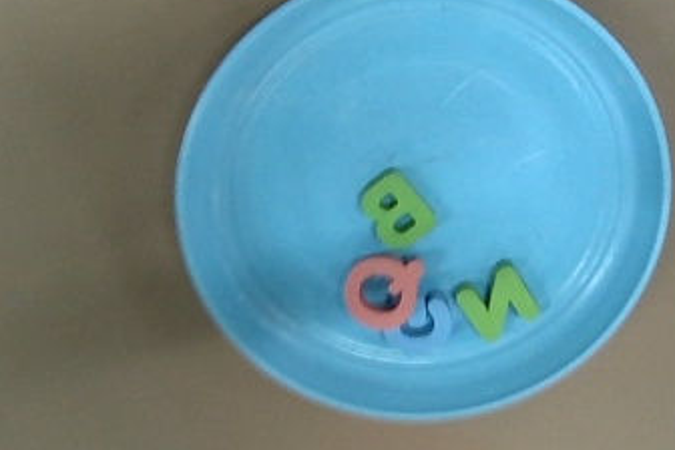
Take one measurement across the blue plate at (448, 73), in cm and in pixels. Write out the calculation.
Physical size ≈ 19.5 cm
Edge pixels: (177, 190), (669, 190)
Size in the image = 669 - 177 = 492 px
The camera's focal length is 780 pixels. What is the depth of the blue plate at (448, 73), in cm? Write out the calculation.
Depth = focal length · physical size / size in the image = 780 · 19.5 / 492 = 30.9 cm
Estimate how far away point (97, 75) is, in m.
0.30
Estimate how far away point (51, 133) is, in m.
0.31
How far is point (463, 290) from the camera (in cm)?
34.6
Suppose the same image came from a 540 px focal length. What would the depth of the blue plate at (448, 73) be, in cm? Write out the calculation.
Depth = focal length · physical size / size in the image = 540 · 19.5 / 492 = 21.4 cm
